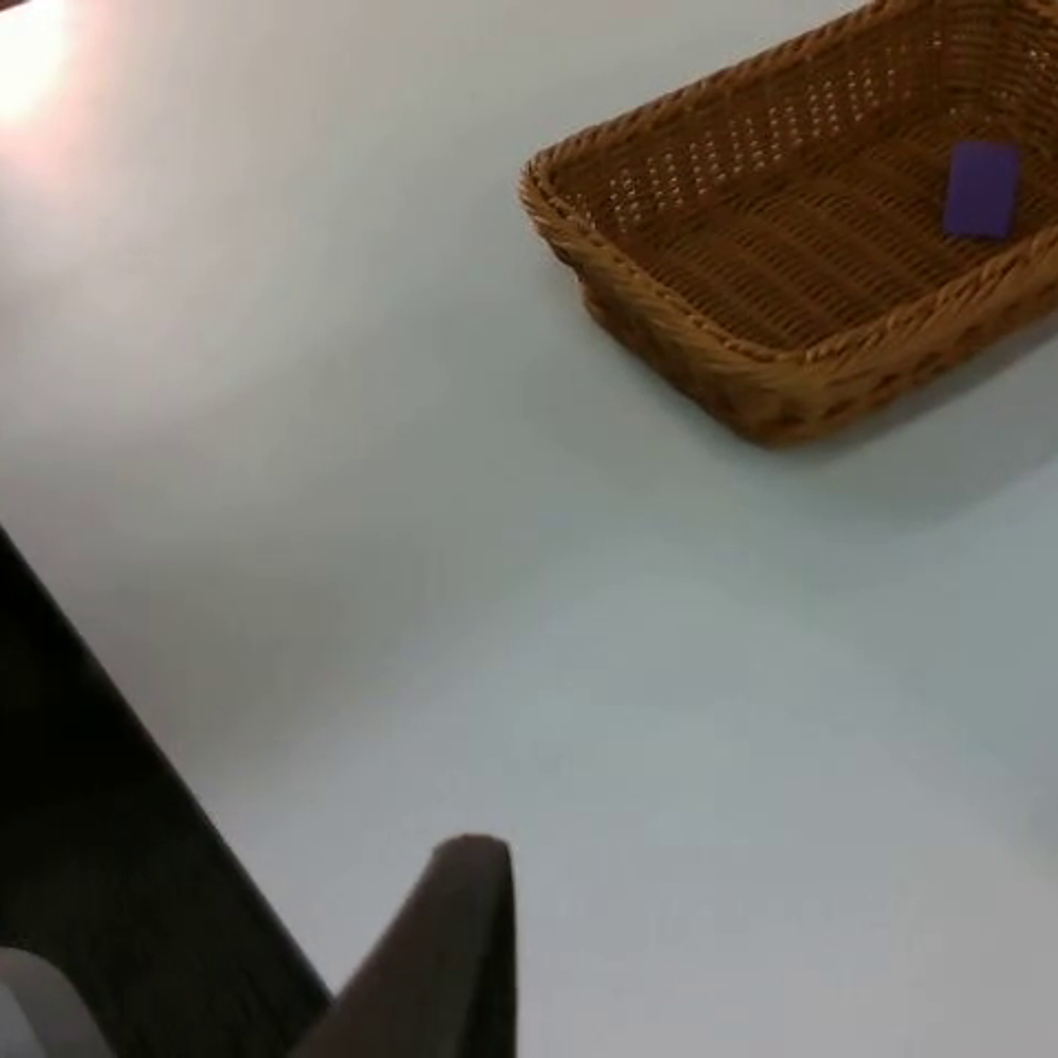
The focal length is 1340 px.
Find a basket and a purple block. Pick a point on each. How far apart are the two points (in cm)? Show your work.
Basket: at (752, 236), depth ≈ 63.8 cm
Purple block: at (981, 192), depth ≈ 61.9 cm
Offset across the image ≈ 10.3 cm
Depth offset = 63.8 − 61.9 = 1.9 cm
Distance = √(offset across the image² + depth offset²) = √(10.3² + 1.9²) = 10.5 cm
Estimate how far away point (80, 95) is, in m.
0.781
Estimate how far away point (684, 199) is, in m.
0.640
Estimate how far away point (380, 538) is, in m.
0.535
